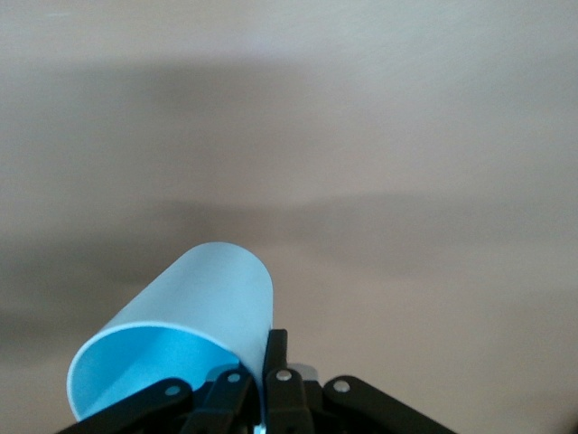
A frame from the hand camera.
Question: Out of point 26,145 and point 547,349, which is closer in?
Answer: point 26,145

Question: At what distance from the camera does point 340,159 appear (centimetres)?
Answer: 26.1

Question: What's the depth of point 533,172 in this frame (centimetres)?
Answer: 26.3

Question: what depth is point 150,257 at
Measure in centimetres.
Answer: 29.9

